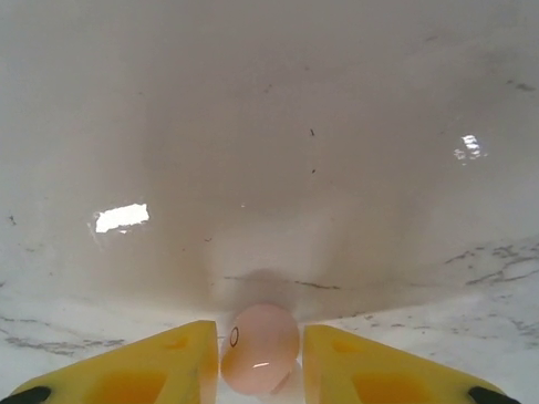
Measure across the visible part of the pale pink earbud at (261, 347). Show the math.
Physical size: about 1.9 cm
Edges: (255, 394), (267, 304)
Apparent size = sqrt((267 - 255)^2 + (394 - 304)^2) = 91 px
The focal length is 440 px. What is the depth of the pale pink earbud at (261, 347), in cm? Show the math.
Depth = focal length * physical size / apparent size = 440 * 1.9 / 91 = 9.2 cm
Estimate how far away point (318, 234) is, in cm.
8.7
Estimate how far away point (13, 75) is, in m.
0.07
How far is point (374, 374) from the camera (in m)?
0.07
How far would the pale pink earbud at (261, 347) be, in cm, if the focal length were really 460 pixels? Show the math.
Depth = focal length * physical size / apparent size = 460 * 1.9 / 91 = 9.6 cm
